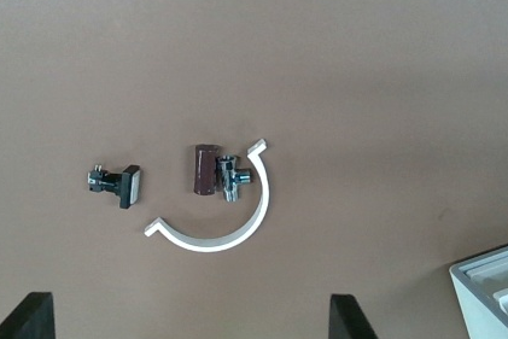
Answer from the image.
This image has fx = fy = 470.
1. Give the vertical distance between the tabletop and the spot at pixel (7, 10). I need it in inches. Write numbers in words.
zero inches
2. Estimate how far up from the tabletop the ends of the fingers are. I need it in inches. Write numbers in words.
seventeen inches
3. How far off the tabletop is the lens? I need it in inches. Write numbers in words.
twenty-three inches
